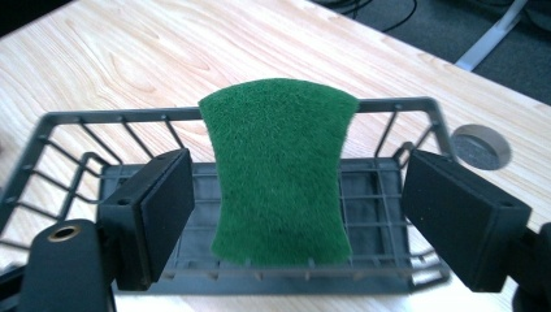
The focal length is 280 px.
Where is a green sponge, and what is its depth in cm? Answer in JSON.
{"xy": [278, 120], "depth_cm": 13.4}
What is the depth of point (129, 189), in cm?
7.1
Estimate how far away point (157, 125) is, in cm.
28.9
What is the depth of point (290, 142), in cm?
13.5
